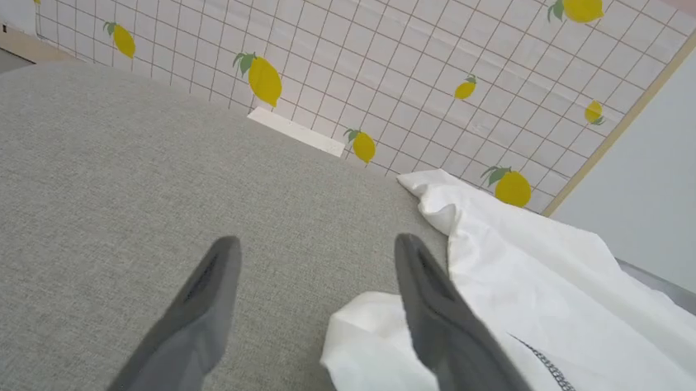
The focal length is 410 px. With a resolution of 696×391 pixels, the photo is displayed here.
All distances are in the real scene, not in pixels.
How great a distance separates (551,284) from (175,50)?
34.25 inches

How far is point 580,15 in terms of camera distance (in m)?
0.751

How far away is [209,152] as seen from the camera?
1.075 ft

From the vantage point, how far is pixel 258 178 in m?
0.319

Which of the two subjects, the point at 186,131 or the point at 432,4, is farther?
the point at 432,4

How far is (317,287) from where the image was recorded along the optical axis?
0.240m

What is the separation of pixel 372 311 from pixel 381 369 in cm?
3.1

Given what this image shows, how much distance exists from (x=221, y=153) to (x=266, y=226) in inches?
3.79

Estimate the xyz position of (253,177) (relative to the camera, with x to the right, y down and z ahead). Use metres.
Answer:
(-0.076, -0.015, 0.319)

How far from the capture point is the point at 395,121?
0.897m

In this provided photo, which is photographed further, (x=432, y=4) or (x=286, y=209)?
(x=432, y=4)

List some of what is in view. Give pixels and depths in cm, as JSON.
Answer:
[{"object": "garment", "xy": [599, 349], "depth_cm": 30.7}, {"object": "lemon-patterned grid panel", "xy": [393, 44], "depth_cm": 81.7}]

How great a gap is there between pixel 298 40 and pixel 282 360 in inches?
30.10

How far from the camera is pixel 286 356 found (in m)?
0.196

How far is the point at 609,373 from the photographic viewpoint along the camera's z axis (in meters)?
0.286

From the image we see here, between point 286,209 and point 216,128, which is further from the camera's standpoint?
point 216,128

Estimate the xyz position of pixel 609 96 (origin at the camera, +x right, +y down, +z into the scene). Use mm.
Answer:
(480, -183, 806)

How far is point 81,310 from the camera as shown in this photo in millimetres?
177
